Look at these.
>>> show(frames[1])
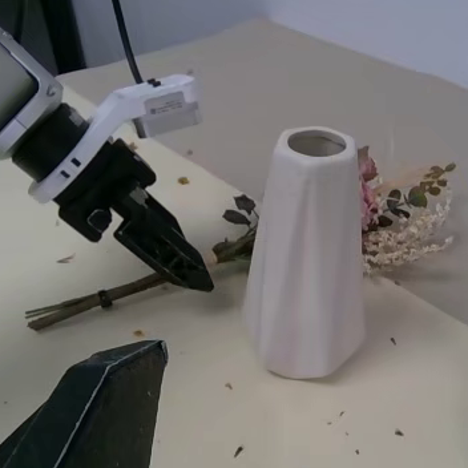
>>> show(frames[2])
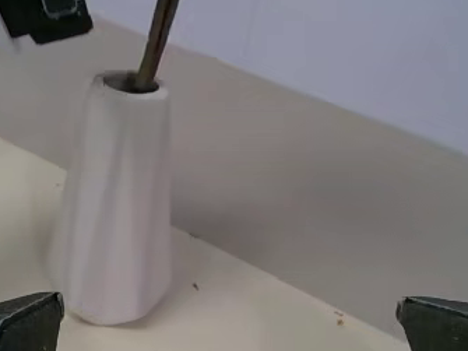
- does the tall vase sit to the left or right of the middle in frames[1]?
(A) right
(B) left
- (A) right
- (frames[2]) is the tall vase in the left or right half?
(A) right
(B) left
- (B) left
